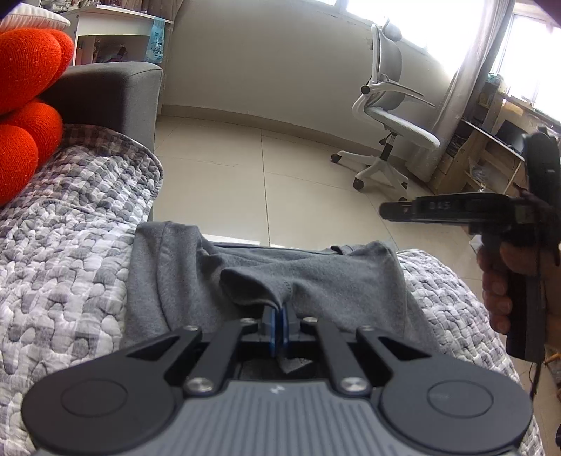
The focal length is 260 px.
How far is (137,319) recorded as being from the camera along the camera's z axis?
0.152 metres

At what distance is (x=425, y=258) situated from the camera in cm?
37.3

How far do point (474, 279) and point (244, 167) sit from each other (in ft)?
4.547

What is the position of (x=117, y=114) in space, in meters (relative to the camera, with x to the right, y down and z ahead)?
(-0.268, -0.225, 0.342)

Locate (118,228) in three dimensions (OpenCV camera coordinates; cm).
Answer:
(-17.5, -2.1, 25.3)

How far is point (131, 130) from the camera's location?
389 mm

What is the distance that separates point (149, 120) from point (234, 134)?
1234 mm

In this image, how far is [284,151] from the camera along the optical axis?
158.2 cm

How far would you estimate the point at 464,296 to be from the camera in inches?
11.34

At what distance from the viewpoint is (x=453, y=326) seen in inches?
9.23

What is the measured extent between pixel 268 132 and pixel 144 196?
1.611 metres

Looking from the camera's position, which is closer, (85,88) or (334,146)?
(85,88)

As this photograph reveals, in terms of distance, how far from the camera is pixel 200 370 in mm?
65

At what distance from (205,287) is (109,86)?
1.277ft

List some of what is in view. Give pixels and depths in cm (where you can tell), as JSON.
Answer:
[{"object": "grey garment", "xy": [333, 281]}, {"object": "orange knotted cushion", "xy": [27, 109]}, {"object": "white office chair", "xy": [386, 116], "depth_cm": 124.8}, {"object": "wooden desk", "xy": [491, 147], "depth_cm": 153.8}]

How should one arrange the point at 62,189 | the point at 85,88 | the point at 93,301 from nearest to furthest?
the point at 93,301 → the point at 62,189 → the point at 85,88

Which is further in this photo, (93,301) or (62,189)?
(62,189)

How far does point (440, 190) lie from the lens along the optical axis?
1.843m
